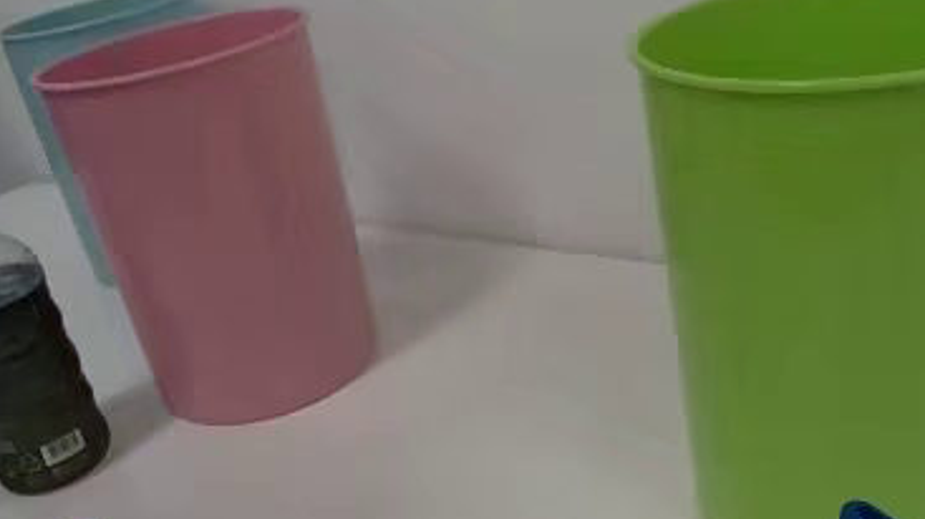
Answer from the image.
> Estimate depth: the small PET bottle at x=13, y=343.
I'd estimate 51.2 centimeters.
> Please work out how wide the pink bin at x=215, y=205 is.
I'd put it at 13.7 centimeters.
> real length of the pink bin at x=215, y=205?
Estimated 26.0 centimeters.
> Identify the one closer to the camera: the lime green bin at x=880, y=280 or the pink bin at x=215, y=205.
The lime green bin, by the look of it.
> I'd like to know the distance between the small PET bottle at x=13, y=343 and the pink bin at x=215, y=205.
Roughly 12.6 centimeters.
